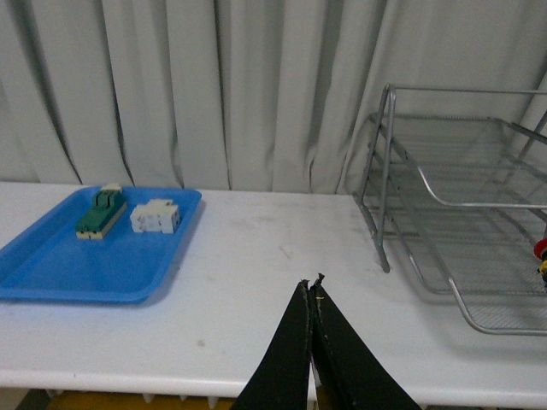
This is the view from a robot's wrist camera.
From the viewpoint of this photo, the green switch block near [101, 213] is 0.61 metres away.
Width-wise, the green switch block near [101, 213] comes in at 0.05 metres.
The breadth of the white component near [155, 216] is about 0.08 metres.
The overall length of the green switch block near [101, 213] works out to 0.12 metres.
Of the white component near [155, 216] and the flat blue tray near [51, 274], nearest the camera position is the flat blue tray.
